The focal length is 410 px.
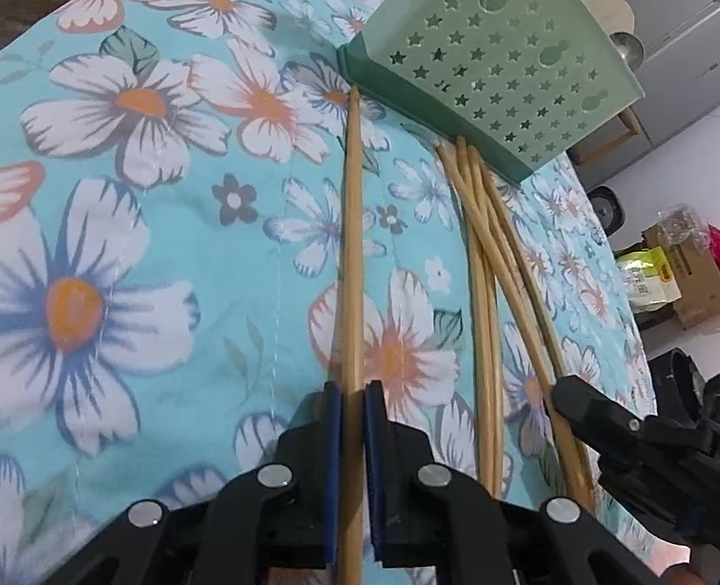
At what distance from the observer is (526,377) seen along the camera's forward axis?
0.647ft

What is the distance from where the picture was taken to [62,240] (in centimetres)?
8.4

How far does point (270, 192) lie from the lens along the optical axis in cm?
14.1

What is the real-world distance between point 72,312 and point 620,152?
2630mm

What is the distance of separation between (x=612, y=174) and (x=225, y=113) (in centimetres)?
266.0

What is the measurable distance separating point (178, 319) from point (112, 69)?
0.098 meters

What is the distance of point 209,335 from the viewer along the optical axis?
0.342 feet

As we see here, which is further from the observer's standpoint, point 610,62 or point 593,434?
point 610,62

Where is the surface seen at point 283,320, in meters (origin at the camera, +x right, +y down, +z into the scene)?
(-0.023, 0.008, 0.124)

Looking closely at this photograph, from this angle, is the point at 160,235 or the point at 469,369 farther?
the point at 469,369

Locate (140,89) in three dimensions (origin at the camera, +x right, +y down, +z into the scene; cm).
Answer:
(-7.5, -7.1, 11.7)

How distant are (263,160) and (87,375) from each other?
0.099m

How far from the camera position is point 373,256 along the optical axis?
165 mm

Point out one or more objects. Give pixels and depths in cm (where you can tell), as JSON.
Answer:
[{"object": "cardboard box", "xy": [687, 275], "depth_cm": 144.2}, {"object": "single wooden chopstick", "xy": [352, 249], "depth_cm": 15.5}, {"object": "green star-punched utensil holder", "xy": [506, 53], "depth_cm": 22.0}, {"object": "grey cabinet", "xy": [680, 47]}, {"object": "turquoise floral cloth", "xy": [76, 195], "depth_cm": 9.0}]

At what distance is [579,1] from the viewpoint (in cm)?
18.1

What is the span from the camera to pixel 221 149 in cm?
13.2

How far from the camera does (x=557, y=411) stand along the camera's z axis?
0.550 feet

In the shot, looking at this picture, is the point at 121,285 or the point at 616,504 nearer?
the point at 121,285
